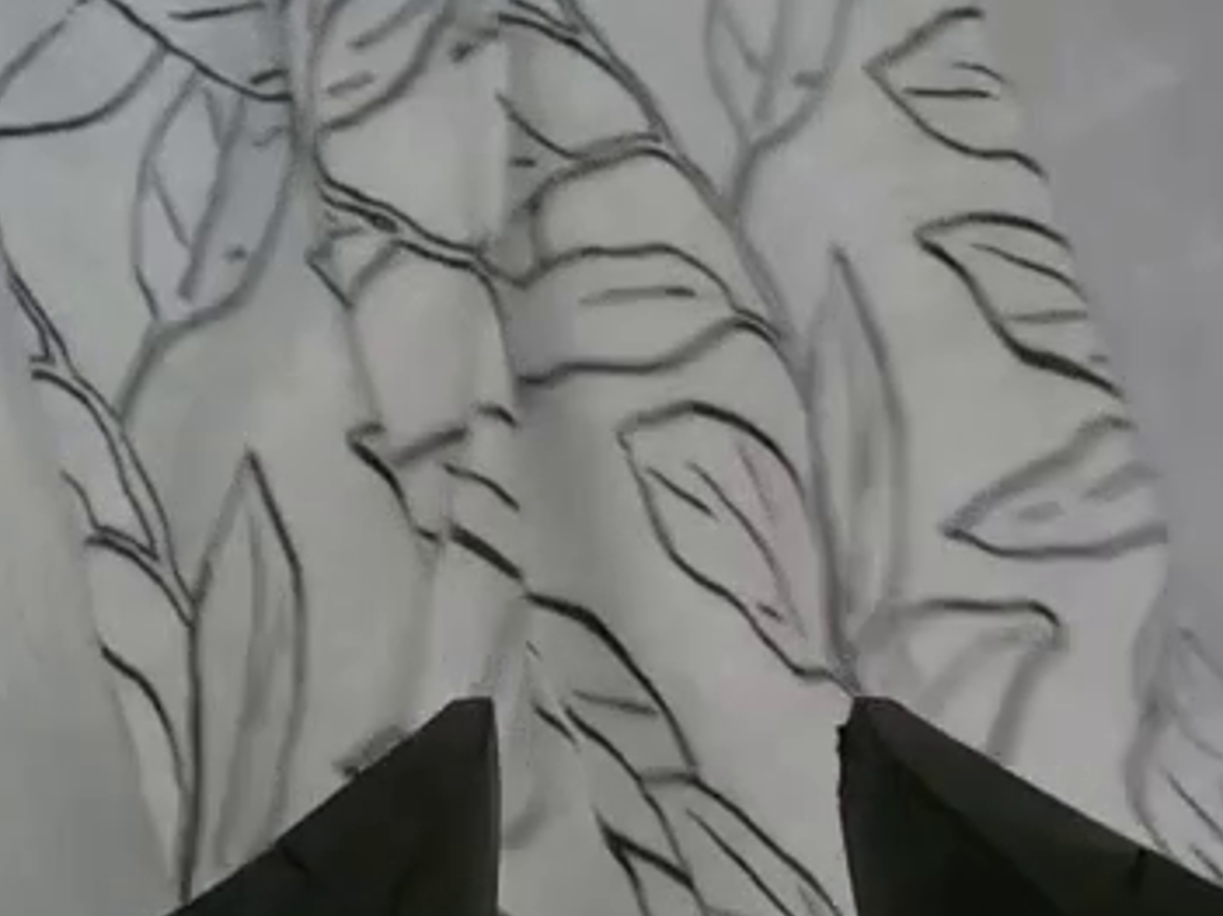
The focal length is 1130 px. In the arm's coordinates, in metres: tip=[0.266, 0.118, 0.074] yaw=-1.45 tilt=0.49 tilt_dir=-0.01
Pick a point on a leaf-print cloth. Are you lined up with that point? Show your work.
Leaf-print cloth: at (566, 350)
Where the gripper would land: (603, 737)
Offset right in the picture ~ -0.006 m
Offset up in the picture ~ 0.059 m
Picture right, in the arm's axes = (cos(yaw), sin(yaw)) = (cos(-1.45), sin(-1.45)) = (0.121, -0.993)
Picture up, in the arm's axes = (-sin(yaw), cos(yaw)) = (0.993, 0.121)
Move = offset right * picture right + offset up * picture up = -0.006 * (0.121, -0.993) + 0.059 * (0.993, 0.121) = (0.058, 0.013) m
New position = tip + move = (0.266, 0.118) + (0.058, 0.013) = (0.324, 0.131) m
Distance to move = sqrt(0.058**2 + 0.013**2) = 0.059 m
Lined up (within 0.02 m)? 0.059 >= 0.02, so no
